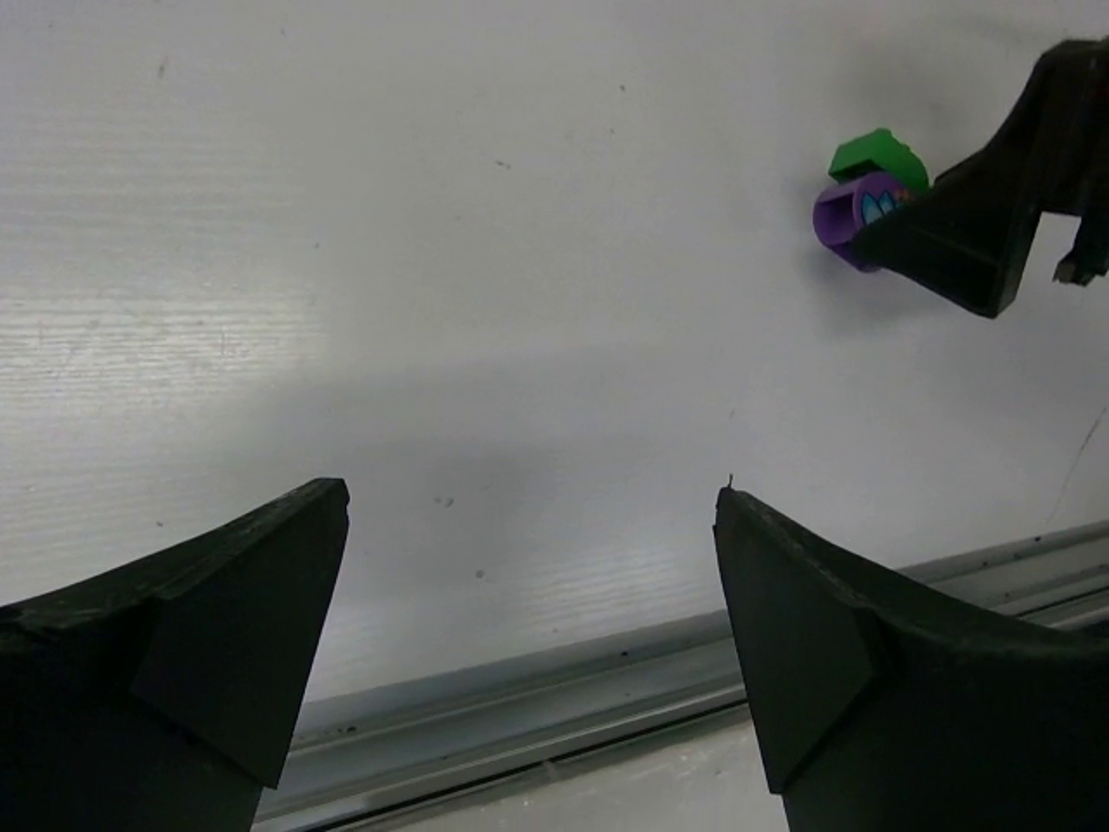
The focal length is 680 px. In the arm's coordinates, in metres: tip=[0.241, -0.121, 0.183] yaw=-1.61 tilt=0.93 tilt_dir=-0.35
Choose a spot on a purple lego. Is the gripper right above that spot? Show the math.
Purple lego: at (856, 203)
Where the gripper would land: (396, 452)
Gap right in the image ≈ 0.236 m
Gap up in the image ≈ 0.131 m
Image right, in the arm's axes = (cos(yaw), sin(yaw)) = (cos(-1.61), sin(-1.61)) = (-0.039, -0.999)
Image up, in the arm's axes = (-sin(yaw), cos(yaw)) = (0.999, -0.039)
Move = gap right × image right + gap up × image up = 0.236 × (-0.039, -0.999) + 0.131 × (0.999, -0.039) = (0.122, -0.241) m
New position = tip + move = (0.241, -0.121) + (0.122, -0.241) = (0.363, -0.362) m
Length of the move = √(0.122² + (-0.241)²) = 0.270 m
Lined up (within 0.02 m)? 0.270 ≥ 0.02, so no
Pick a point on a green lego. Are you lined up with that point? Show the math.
Green lego: at (875, 151)
Where the gripper would land: (396, 452)
Gap right in the image ≈ 0.249 m
Gap up in the image ≈ 0.162 m
Image right, in the arm's axes = (cos(yaw), sin(yaw)) = (cos(-1.61), sin(-1.61)) = (-0.039, -0.999)
Image up, in the arm's axes = (-sin(yaw), cos(yaw)) = (0.999, -0.039)
Move = gap right × image right + gap up × image up = 0.249 × (-0.039, -0.999) + 0.162 × (0.999, -0.039) = (0.152, -0.255) m
New position = tip + move = (0.241, -0.121) + (0.152, -0.255) = (0.393, -0.376) m
Length of the move = √(0.152² + (-0.255)²) = 0.297 m
Lined up (within 0.02 m)? 0.297 ≥ 0.02, so no
